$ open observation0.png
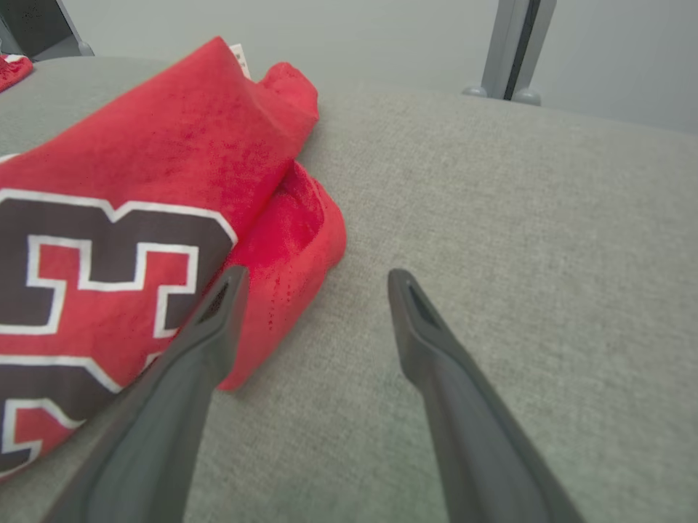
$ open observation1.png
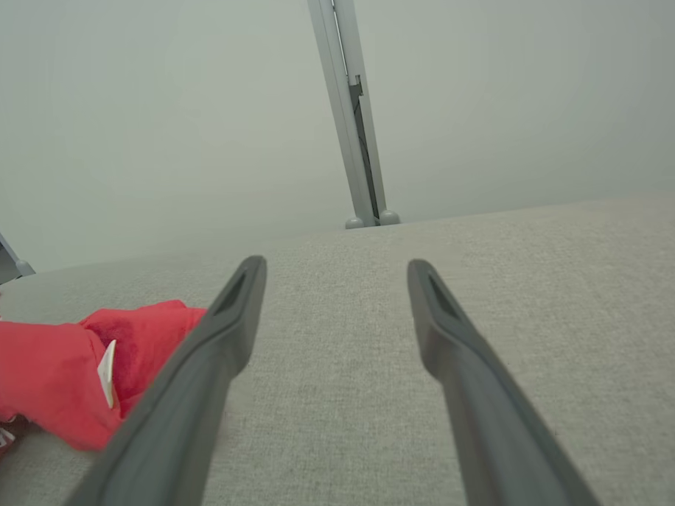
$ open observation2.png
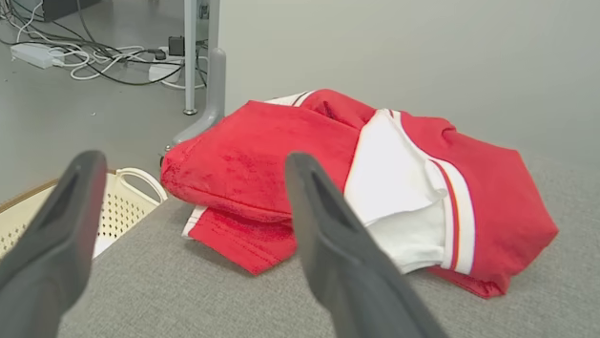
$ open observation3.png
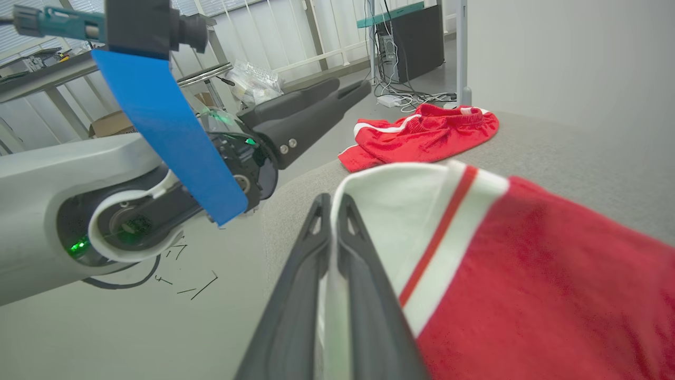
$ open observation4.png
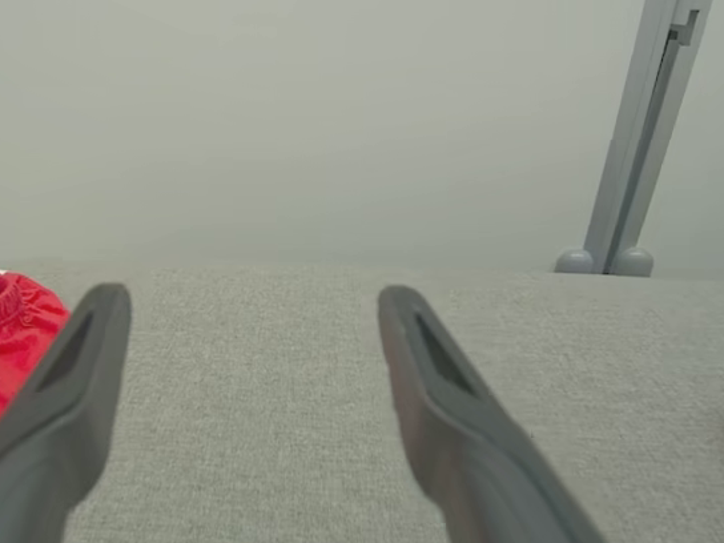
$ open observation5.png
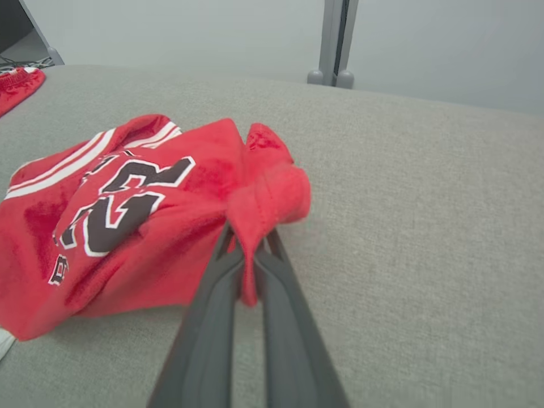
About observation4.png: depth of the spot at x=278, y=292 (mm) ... 423
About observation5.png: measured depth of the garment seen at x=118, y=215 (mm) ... 155
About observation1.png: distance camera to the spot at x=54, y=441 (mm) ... 232
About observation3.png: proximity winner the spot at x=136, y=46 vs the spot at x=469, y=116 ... spot at x=136, y=46
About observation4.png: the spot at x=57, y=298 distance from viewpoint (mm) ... 390
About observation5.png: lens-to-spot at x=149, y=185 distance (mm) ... 177
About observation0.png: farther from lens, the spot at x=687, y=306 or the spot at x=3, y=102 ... spot at x=3, y=102
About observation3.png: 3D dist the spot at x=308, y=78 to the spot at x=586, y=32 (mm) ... 2506
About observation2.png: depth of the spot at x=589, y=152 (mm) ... 753
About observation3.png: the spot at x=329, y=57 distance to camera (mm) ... 2781
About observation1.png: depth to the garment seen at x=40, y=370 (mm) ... 206
